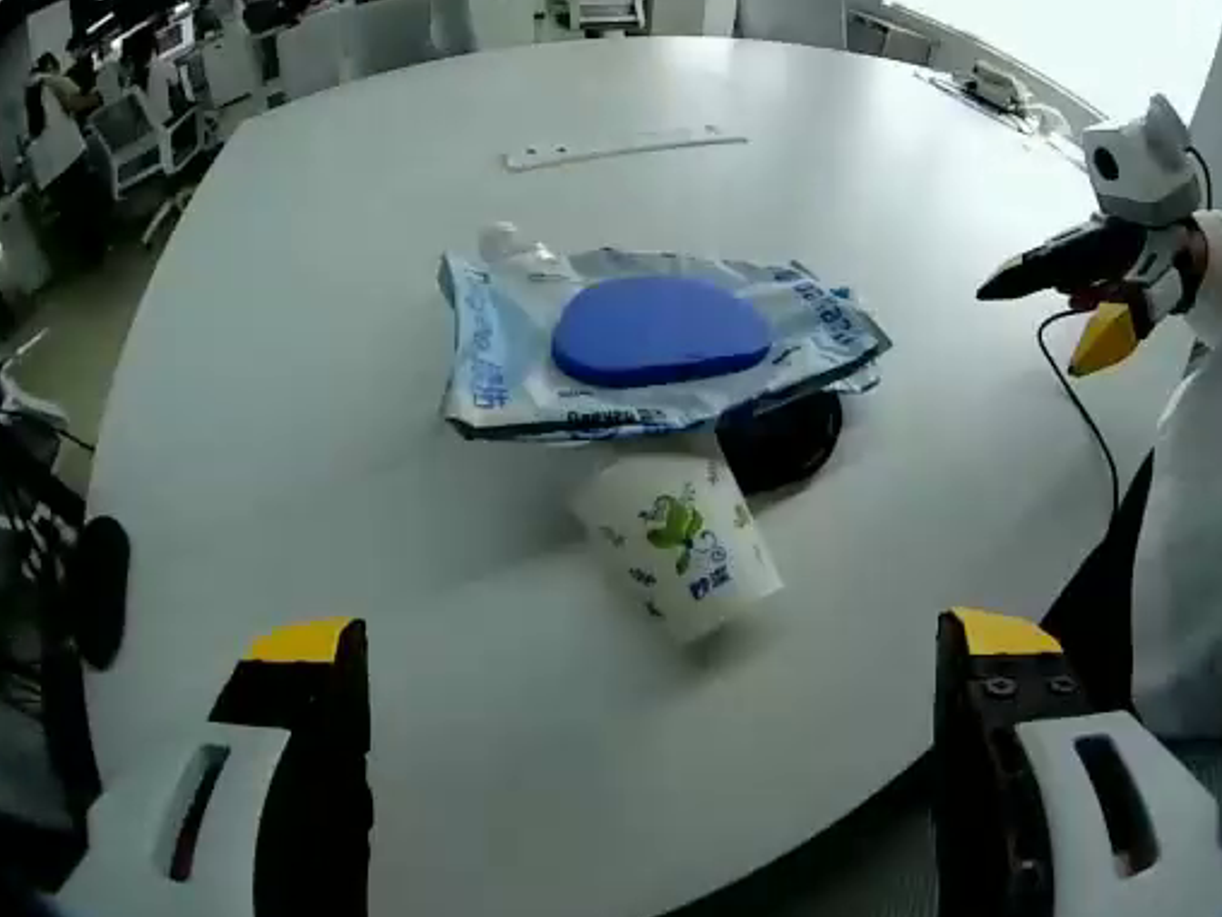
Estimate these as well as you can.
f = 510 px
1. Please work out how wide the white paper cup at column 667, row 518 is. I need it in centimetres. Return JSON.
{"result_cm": 6.2}
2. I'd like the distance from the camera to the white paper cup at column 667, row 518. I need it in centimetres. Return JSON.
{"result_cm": 19.5}
